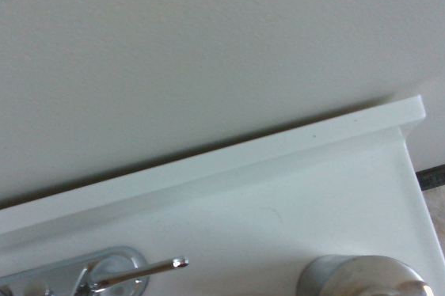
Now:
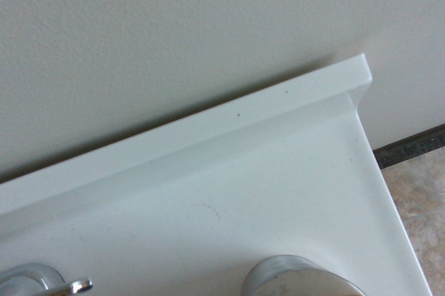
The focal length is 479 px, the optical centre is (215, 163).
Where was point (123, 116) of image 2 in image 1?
[221, 129]
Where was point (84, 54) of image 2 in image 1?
[223, 81]
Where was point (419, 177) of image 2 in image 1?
[433, 208]
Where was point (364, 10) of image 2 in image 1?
[427, 60]
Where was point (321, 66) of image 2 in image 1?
[381, 100]
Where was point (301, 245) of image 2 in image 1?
[350, 249]
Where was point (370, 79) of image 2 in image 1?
[423, 115]
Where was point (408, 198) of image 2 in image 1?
hidden
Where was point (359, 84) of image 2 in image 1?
[415, 118]
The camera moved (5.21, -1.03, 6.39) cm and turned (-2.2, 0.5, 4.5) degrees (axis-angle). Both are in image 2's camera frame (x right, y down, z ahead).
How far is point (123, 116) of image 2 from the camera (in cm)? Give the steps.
Match in image 1: (221, 129)
Lens distortion: small
Without the rotation = (221, 129) rotated by (2.2, -0.5, -4.5) degrees = (213, 110)
Disparity in x = 213 − 123 = 90 px
Pixels from centre = 213 − 215 = -2 px
Depth = (focal length × move right − pixels from centre × move ahead) ÷ disparity = (479 × 5.21 − (-2) × 6.39) ÷ 90 = (2495.59 − (-12.78)) ÷ 90 = 2508.37 ÷ 90 = 27.9 cm
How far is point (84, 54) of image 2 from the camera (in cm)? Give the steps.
Match in image 1: (223, 81)
Lens distortion: small
Without the rotation = (223, 81) rotated by (2.2, -0.5, -4.5) degrees = (212, 62)
Disparity in x = 212 − 84 = 128 px
Pixels from centre = 212 − 215 = -3 px
Depth = (focal length × move right − pixels from centre × move ahead) ÷ disparity = (479 × 5.21 − (-3) × 6.39) ÷ 128 = (2495.59 − (-19.17)) ÷ 128 = 2514.76 ÷ 128 = 19.6 cm
